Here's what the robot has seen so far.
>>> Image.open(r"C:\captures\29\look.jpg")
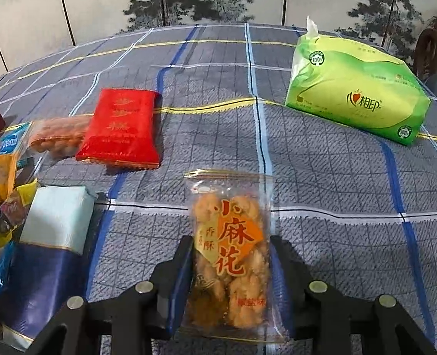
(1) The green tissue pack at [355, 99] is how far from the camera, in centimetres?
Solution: 16.4cm.
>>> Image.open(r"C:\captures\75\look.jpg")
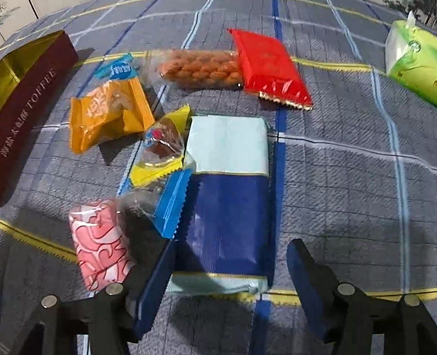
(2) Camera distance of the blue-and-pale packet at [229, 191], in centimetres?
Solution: 13.1cm.
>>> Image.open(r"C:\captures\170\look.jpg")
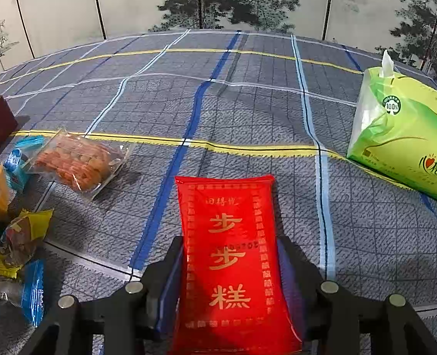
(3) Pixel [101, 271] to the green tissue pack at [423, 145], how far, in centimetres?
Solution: 22.3cm.
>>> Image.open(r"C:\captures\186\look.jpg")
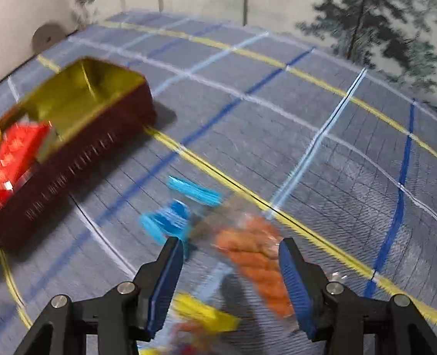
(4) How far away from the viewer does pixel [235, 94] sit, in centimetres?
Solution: 27.3cm.
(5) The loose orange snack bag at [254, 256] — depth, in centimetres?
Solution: 14.9cm.
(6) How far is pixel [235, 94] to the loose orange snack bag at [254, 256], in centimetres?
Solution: 19.6cm.
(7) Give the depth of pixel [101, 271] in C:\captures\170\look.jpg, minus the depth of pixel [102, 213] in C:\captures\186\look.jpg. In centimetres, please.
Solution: -6.7cm.
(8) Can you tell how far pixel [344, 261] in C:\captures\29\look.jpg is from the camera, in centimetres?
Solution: 11.5cm.
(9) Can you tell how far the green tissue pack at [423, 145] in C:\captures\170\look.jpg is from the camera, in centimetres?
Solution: 11.7cm.
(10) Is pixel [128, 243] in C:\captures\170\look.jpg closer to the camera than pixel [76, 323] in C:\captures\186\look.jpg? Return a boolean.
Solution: False
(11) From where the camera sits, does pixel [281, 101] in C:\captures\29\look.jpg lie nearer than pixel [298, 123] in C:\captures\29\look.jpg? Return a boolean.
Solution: False
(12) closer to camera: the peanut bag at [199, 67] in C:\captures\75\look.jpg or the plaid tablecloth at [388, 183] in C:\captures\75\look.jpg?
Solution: The plaid tablecloth.
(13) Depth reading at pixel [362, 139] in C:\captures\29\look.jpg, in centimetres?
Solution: 16.8cm.
